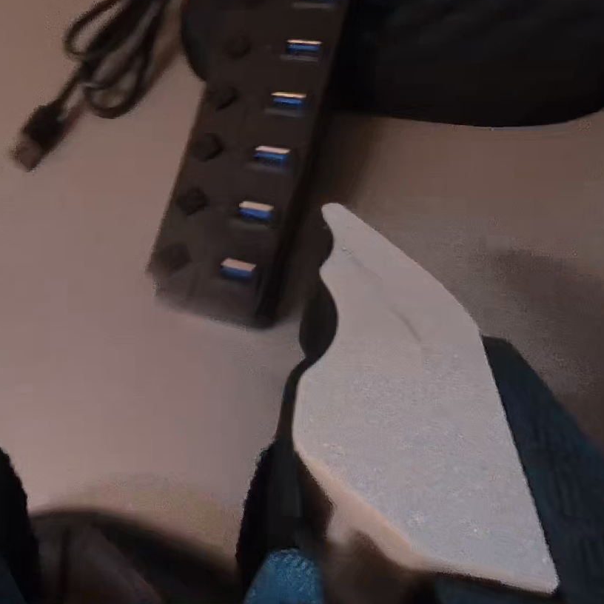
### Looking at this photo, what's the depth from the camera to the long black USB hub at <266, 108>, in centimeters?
21.9

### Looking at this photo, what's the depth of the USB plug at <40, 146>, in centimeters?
25.1

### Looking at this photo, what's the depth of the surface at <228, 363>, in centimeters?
22.0

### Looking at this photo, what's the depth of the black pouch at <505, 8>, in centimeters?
24.3

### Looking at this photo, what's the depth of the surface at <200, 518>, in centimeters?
20.2

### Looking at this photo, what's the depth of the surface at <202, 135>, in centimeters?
21.9

